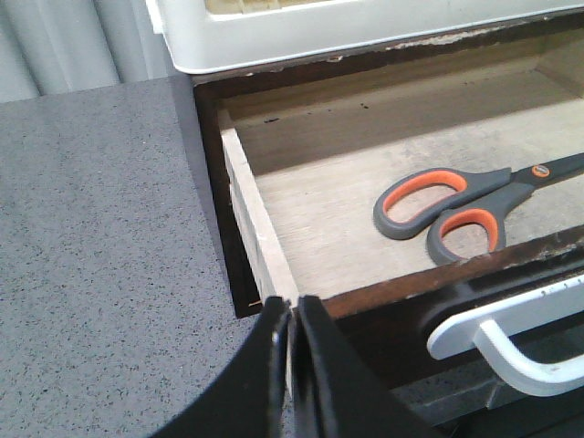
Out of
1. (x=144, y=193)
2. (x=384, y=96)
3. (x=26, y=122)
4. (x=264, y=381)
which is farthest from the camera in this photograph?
(x=26, y=122)

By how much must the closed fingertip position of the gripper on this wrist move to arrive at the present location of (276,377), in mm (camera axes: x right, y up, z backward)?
(-2, 3, 39)

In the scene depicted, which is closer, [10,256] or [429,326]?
[429,326]

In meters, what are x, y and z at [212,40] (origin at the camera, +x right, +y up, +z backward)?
(-0.043, 0.085, -0.240)

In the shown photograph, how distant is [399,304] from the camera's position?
0.536 feet

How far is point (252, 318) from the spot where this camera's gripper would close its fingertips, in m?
0.269

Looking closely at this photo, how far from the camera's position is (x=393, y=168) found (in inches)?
12.93

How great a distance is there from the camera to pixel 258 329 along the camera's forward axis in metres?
0.092

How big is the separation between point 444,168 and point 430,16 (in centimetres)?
9.8

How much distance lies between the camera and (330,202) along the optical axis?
306 mm

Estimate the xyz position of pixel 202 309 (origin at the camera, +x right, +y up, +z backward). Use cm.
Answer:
(-7.7, -9.3, -38.4)

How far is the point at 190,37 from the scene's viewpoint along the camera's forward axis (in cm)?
23.8

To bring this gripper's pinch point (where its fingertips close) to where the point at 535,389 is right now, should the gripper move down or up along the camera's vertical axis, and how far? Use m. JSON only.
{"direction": "down", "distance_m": 0.037}

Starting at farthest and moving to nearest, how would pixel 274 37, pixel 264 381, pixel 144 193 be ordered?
pixel 144 193 → pixel 274 37 → pixel 264 381

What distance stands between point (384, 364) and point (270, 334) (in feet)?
0.377

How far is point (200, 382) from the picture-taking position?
1.101 feet

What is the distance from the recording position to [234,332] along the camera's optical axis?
1.199 ft

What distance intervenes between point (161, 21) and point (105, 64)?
468 mm

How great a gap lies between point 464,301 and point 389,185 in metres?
0.149

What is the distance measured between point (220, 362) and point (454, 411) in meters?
0.176

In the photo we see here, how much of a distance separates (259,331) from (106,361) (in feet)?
1.015

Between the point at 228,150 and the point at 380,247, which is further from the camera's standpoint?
the point at 380,247

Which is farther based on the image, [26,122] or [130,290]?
[26,122]

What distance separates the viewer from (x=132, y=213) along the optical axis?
0.482 m

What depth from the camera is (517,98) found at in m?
0.386

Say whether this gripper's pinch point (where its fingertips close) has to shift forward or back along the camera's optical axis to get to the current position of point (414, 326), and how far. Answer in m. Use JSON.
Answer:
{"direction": "forward", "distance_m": 0.060}

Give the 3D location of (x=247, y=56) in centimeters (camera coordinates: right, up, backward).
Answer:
(-2.5, 8.0, -25.1)
